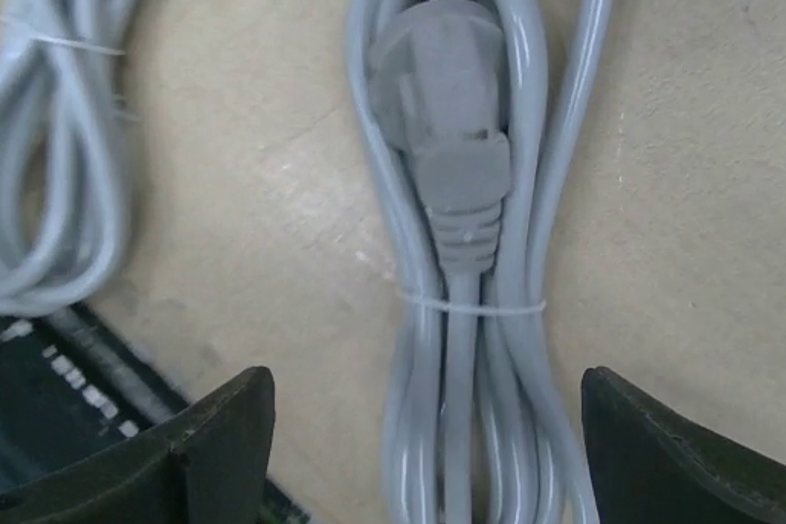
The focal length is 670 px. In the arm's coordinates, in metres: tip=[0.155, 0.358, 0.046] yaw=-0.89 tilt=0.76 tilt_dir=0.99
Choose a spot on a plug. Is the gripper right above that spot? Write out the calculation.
Plug: at (438, 58)
Where the gripper would land: (449, 361)
Offset right in the picture: about 0.004 m
Offset up in the picture: about 0.068 m
Picture right, in the arm's axes = (cos(yaw), sin(yaw)) = (cos(-0.89), sin(-0.89)) = (0.629, -0.777)
Picture up, in the arm's axes = (-sin(yaw), cos(yaw)) = (0.777, 0.629)
Move = offset right * picture right + offset up * picture up = 0.004 * (0.629, -0.777) + 0.068 * (0.777, 0.629) = (0.055, 0.040) m
Target = tip + move = (0.155, 0.358) + (0.055, 0.040) = (0.210, 0.398) m
Length of the move = sqrt(0.055^2 + 0.040^2) = 0.068 m
Lined up (within 0.02 m)? 0.068 >= 0.02, so no
